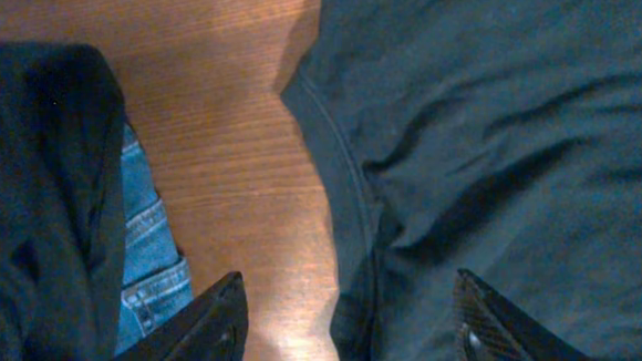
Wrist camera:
What's the depth to the dark fabric at pixel x=495, y=91? Answer in centimetres. approx. 19.4 centimetres
If I want the fingers aimed exactly at the dark fabric at pixel x=495, y=91, how do I shift them without going forward? Answer in centimetres. 7.8 centimetres to the right; 2.1 centimetres up
